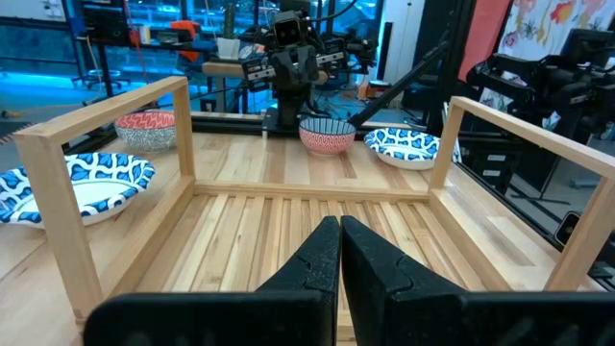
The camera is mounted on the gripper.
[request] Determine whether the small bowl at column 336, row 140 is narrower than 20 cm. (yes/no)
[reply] yes
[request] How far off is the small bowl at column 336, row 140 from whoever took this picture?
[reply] 61.6 cm
